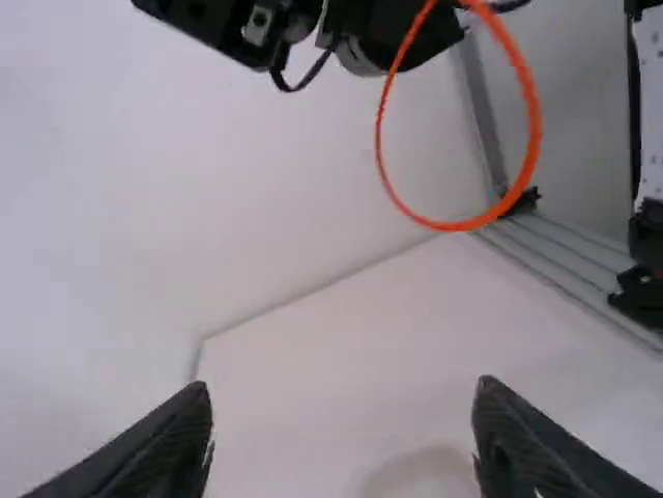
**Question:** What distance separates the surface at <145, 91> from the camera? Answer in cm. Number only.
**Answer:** 76

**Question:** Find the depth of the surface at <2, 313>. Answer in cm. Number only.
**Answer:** 49

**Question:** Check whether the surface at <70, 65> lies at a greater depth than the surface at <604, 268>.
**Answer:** yes

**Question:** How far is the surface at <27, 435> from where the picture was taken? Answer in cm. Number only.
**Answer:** 45

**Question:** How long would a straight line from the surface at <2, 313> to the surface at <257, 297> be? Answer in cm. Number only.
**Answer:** 53

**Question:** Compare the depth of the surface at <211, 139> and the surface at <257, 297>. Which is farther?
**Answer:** surface at <257, 297>

